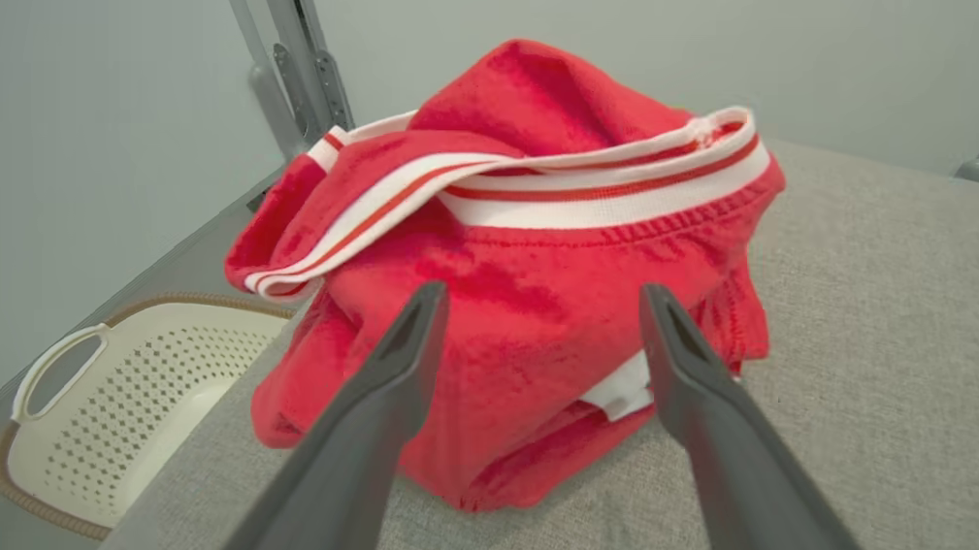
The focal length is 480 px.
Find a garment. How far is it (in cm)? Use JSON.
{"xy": [531, 258], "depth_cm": 12.8}
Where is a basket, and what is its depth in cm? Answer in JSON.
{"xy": [123, 411], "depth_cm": 55.3}
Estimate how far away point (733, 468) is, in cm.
6.6
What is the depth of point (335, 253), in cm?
14.6
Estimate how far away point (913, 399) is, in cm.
19.0
